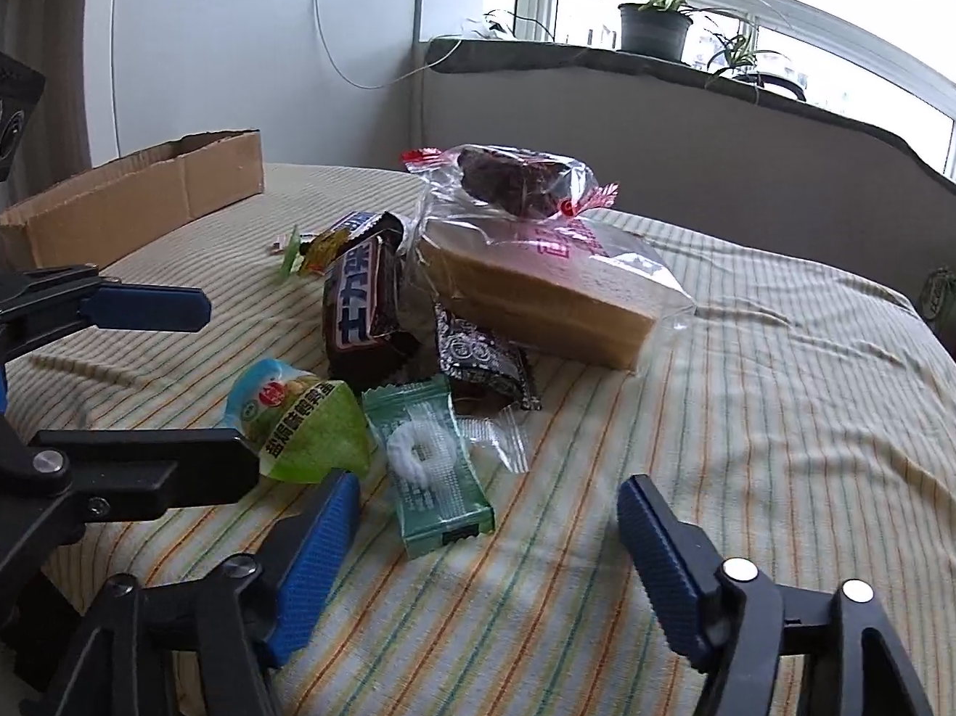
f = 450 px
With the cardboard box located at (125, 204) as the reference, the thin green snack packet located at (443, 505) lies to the right in the picture.
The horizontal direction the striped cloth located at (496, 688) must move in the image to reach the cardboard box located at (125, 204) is left.
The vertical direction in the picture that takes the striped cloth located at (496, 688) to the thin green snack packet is up.
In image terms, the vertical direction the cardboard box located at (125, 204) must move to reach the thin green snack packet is down.
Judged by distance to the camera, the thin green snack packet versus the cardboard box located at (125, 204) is closer.
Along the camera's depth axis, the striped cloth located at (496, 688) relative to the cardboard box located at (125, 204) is closer.
